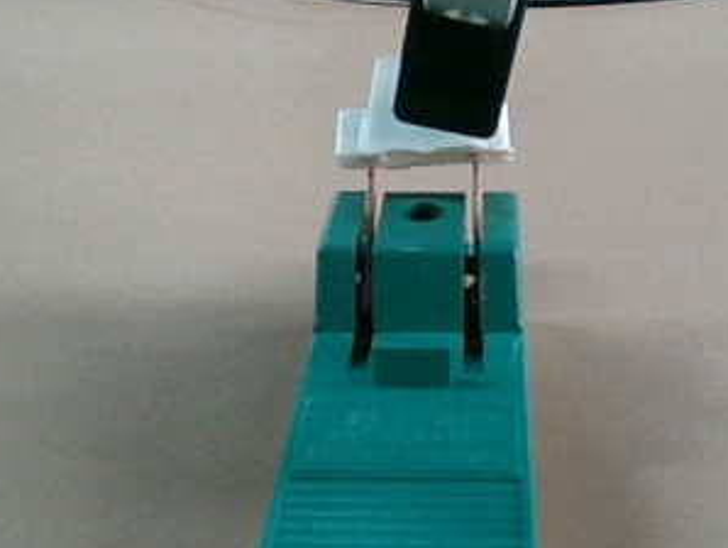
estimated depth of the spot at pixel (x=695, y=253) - 27.3 cm.
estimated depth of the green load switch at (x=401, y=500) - 15.1 cm.
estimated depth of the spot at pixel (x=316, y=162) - 34.4 cm.
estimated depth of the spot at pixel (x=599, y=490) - 19.1 cm.
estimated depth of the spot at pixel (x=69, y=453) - 21.5 cm.
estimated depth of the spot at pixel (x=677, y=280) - 26.0 cm.
